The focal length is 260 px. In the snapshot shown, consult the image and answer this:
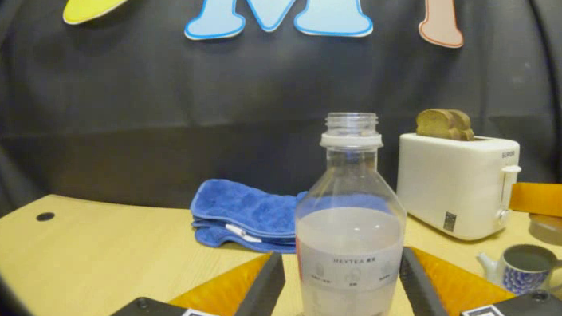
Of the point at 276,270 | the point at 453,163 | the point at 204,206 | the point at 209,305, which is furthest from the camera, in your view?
the point at 204,206

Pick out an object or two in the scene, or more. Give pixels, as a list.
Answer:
- water bottle (350, 236)
- open teapot (529, 268)
- desk (87, 252)

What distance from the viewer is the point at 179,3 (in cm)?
42.2

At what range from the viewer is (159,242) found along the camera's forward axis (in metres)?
0.347

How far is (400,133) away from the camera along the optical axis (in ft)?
1.543

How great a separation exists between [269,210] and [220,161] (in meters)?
0.144

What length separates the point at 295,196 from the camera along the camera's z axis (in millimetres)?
493

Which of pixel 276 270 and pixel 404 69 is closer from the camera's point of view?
pixel 276 270

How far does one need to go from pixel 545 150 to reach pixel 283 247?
62.7cm

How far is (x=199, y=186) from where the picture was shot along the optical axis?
0.492 m

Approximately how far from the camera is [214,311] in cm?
8.4

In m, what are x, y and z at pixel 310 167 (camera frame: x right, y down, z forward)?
(0.056, 0.022, 0.484)

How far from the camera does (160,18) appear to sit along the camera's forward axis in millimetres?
427

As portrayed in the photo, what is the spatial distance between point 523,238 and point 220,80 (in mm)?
616

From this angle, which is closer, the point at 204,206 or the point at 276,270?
the point at 276,270

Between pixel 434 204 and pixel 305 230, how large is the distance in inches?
13.71

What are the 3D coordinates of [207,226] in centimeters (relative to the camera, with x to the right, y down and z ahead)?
(-12.0, 12.1, 38.0)

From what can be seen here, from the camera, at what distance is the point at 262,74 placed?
450 millimetres
